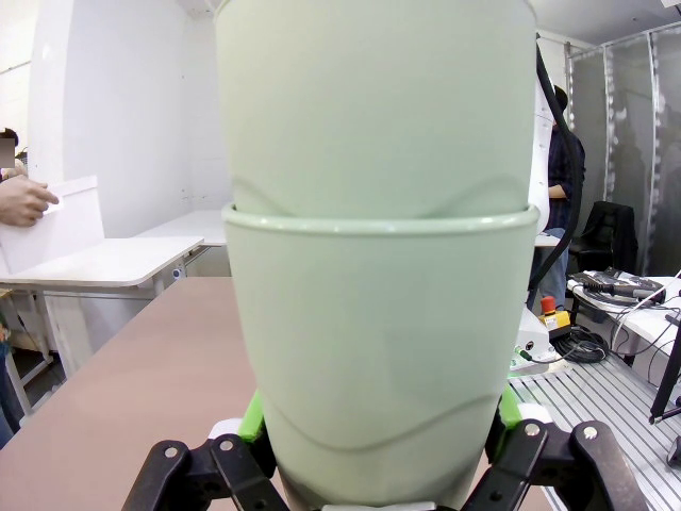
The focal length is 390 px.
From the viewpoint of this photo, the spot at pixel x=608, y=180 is 2.90 m away.
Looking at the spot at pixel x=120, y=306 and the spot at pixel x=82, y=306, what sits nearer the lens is the spot at pixel x=82, y=306.
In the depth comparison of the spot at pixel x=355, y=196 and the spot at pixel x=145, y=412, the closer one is the spot at pixel x=355, y=196.
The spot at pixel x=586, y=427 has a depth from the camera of 0.08 m.
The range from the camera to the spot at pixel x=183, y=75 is 2.86 m.
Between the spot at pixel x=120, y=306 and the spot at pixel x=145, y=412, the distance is 1.91 m.
